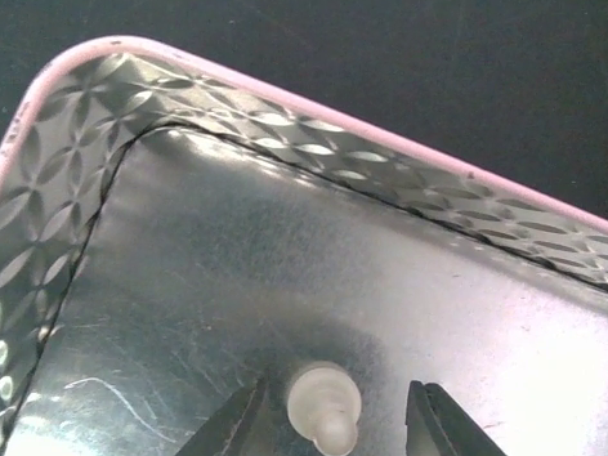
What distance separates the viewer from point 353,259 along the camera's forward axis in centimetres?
11.5

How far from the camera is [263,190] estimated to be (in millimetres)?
114

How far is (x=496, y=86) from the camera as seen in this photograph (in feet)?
0.404

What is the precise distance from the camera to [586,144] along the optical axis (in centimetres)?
12.4

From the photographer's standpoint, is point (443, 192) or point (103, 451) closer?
point (443, 192)

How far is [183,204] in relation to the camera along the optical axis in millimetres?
113

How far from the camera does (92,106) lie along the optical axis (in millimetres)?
81

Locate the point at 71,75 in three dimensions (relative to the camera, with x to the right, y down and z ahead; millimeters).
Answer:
(-31, -20, 69)

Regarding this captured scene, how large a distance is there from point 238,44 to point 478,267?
77mm

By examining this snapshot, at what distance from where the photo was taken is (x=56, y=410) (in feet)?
0.354

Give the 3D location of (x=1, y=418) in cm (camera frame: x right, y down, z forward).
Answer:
(-5.9, 3.7, 10.0)

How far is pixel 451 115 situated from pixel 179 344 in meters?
0.083

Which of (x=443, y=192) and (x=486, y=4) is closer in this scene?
(x=443, y=192)

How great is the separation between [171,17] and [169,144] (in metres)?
0.030

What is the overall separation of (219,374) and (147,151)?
0.169 feet

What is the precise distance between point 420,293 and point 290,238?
0.107 feet

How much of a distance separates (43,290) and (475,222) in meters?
0.085

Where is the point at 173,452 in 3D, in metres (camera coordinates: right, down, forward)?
(-0.028, 0.049, 0.109)

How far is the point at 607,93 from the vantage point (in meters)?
0.126

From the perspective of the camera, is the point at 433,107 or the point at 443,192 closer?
the point at 443,192

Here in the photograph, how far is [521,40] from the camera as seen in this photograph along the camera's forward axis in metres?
0.125
